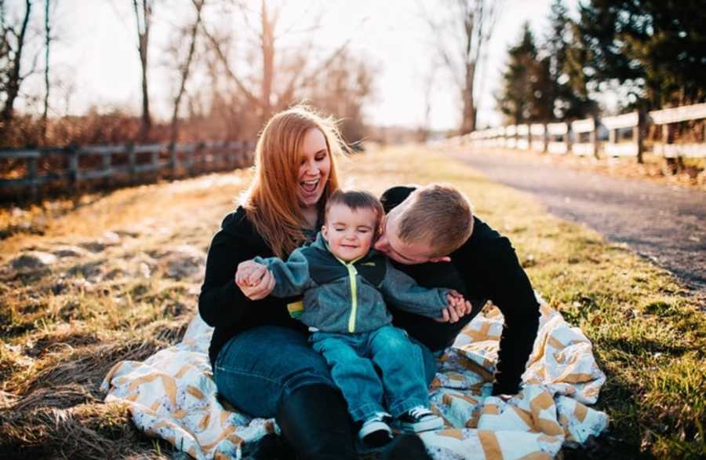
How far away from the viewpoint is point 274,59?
1462 centimetres

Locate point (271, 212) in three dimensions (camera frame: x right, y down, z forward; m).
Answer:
(-0.38, -0.08, 2.57)

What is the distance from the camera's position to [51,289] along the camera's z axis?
4.61 meters

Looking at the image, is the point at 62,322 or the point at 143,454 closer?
the point at 143,454

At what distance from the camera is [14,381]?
9.46ft

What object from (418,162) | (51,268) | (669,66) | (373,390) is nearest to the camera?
(373,390)

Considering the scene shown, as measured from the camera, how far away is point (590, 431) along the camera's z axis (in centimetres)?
210

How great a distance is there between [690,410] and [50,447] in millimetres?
2430

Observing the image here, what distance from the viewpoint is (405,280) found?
2.38 meters

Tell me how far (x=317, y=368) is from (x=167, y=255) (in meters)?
4.24

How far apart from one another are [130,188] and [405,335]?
12108 millimetres

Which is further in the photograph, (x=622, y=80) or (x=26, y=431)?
(x=622, y=80)

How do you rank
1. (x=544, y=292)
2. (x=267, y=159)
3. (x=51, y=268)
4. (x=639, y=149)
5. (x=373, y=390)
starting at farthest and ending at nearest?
(x=639, y=149), (x=51, y=268), (x=544, y=292), (x=267, y=159), (x=373, y=390)

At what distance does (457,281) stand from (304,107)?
1418 mm

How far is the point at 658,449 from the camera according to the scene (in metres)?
1.93

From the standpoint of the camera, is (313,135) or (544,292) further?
(544,292)

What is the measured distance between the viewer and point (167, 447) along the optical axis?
7.29ft

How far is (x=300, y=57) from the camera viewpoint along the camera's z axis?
53.9 ft

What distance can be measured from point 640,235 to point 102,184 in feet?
37.5

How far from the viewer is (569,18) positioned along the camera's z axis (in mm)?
20672

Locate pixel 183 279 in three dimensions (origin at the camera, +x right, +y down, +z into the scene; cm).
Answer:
(-155, 45, 504)

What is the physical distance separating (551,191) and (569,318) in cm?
561

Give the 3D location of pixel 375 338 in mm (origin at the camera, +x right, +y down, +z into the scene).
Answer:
(92, 449, 2268)
